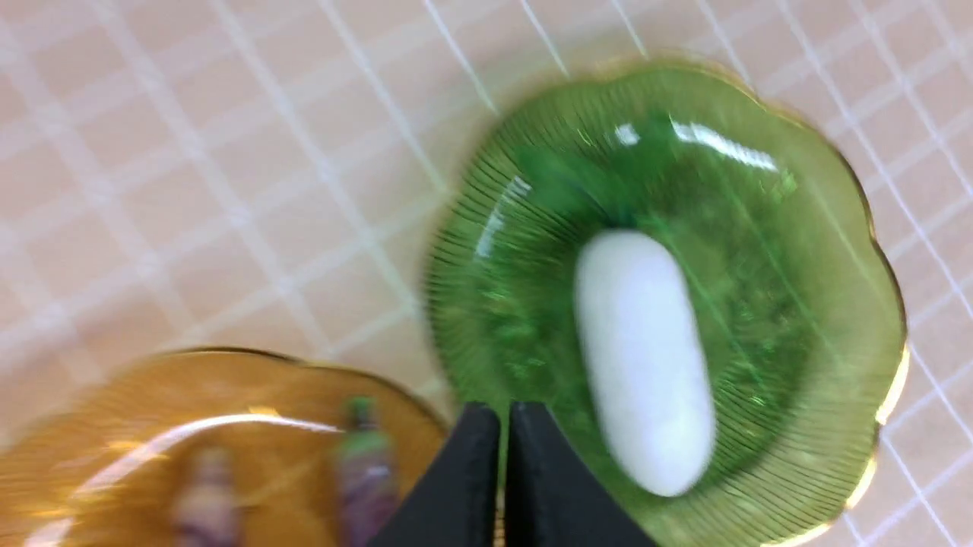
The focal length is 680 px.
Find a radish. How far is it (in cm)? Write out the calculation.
Pixel: (646, 358)
Edges: (615, 231), (676, 495)
Span in the image = √((676 - 615)² + (495 - 231)²) = 271 px
Physical span ≈ 12.0 cm
Depth = focal length × physical span / span in the image = 680 × 12.0 / 271 = 30.1 cm
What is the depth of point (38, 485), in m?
0.252
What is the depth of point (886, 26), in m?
0.416
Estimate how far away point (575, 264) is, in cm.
33.2
